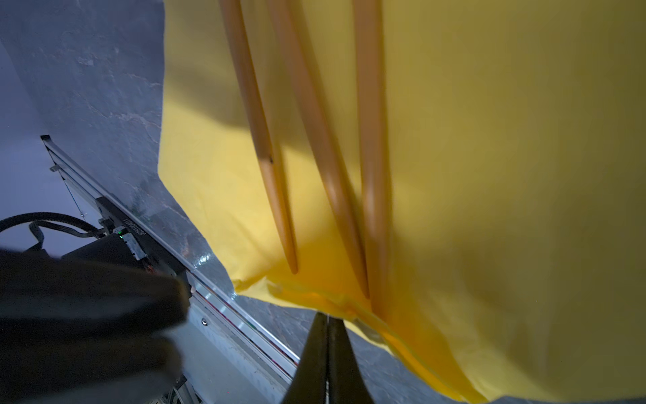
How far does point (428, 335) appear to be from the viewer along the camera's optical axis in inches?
3.46

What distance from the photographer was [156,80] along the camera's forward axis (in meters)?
0.134

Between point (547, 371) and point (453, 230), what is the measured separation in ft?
0.160

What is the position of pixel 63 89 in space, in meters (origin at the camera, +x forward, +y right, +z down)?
(0.237, -0.277, -0.103)

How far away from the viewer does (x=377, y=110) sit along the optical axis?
0.218ft

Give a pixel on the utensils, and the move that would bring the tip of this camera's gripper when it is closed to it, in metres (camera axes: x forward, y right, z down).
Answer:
(372, 140), offset (-0.024, 0.015, -0.066)

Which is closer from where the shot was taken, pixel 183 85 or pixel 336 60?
pixel 336 60

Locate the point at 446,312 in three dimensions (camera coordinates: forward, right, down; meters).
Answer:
(0.081, 0.043, 0.040)

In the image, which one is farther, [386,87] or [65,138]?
[65,138]

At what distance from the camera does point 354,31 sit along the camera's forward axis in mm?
63

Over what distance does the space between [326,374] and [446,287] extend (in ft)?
0.154

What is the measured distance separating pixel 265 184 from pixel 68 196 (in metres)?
0.600

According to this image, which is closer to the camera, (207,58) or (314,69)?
(314,69)

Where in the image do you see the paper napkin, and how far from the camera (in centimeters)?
[506, 175], 5.8 centimeters

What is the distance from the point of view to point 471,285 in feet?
0.238

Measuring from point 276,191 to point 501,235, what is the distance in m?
0.083

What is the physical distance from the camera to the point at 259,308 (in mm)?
178

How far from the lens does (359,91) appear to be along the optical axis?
66mm

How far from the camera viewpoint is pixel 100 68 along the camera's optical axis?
16.9 centimetres
